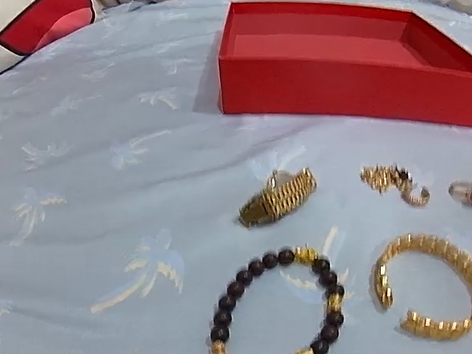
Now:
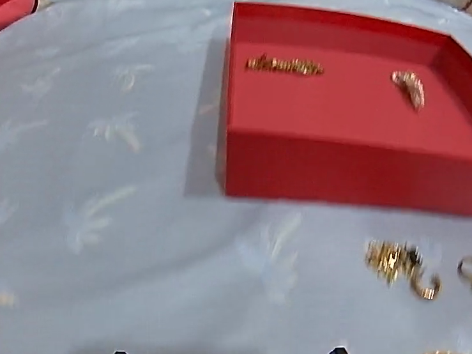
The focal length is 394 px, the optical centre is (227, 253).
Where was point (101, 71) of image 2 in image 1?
[150, 63]
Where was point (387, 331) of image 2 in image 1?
[376, 222]
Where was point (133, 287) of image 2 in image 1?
[161, 187]
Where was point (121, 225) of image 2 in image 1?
[157, 152]
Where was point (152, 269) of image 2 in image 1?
[178, 176]
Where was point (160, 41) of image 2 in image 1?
[200, 43]
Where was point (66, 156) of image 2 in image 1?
[117, 114]
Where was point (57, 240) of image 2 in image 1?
[104, 162]
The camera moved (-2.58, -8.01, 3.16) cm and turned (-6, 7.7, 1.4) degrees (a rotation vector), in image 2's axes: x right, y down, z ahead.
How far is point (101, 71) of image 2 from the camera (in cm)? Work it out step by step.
Same point in image 1: (150, 63)
Lens distortion: too large to triangulate
Depth by eye ≈ 33.4 cm
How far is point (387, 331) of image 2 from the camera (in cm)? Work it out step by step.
Same point in image 1: (376, 222)
Lens distortion: too large to triangulate
Depth by eye ≈ 18.2 cm
